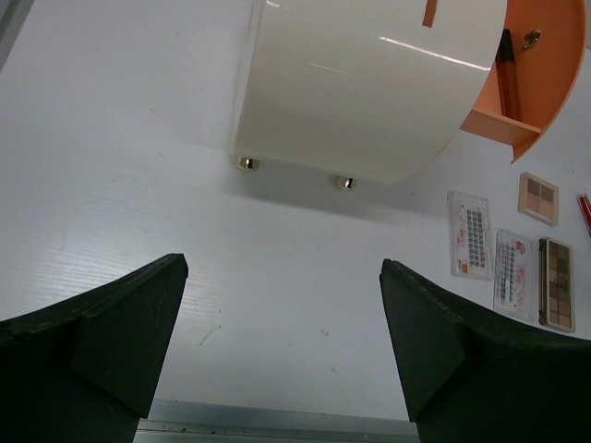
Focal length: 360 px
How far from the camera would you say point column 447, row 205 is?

about 502 mm

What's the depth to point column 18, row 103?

about 372 mm

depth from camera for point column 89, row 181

about 372 mm

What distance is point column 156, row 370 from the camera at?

about 119 mm

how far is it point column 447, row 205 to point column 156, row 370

about 468 mm

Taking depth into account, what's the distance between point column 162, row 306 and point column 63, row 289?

about 279 mm

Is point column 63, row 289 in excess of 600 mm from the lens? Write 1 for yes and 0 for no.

0

